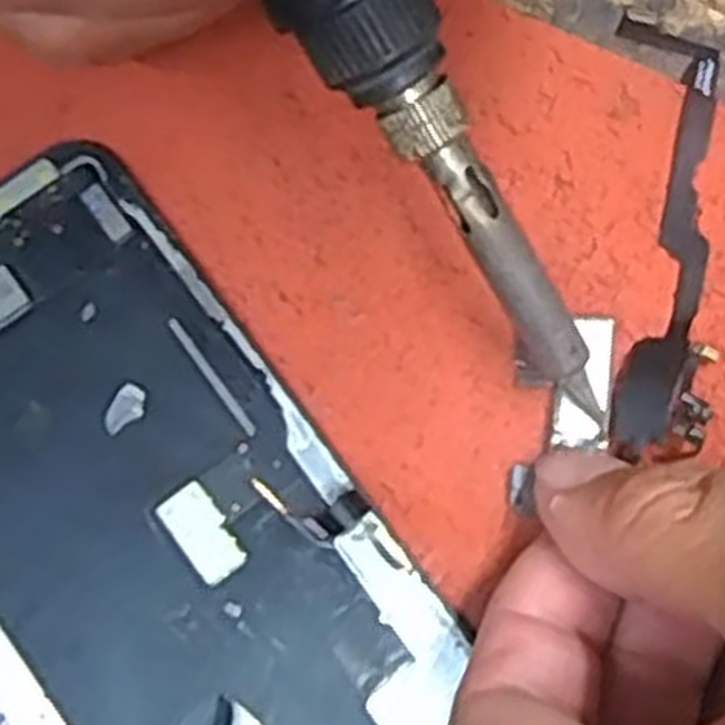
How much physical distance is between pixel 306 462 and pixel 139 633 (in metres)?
0.038

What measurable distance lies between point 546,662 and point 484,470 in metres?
0.040

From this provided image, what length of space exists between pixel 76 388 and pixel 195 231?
34 millimetres

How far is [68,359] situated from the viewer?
0.661 feet

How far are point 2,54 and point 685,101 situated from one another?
0.407ft

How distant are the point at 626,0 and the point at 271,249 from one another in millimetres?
83

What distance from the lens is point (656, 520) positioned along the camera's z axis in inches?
6.12

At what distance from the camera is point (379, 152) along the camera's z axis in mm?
207

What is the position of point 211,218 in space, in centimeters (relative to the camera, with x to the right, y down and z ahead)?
(-2.6, -2.6, 20.7)

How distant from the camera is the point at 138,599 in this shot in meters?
0.192

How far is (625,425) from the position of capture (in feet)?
0.627

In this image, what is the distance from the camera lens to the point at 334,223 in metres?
0.205

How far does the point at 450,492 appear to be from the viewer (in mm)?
195

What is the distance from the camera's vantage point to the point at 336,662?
0.188 m

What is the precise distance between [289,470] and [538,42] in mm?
90

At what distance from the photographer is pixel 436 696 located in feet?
0.609

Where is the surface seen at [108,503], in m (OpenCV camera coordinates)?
(-0.041, 0.023, 0.196)

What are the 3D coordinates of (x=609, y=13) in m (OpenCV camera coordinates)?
(0.047, -0.066, 0.215)
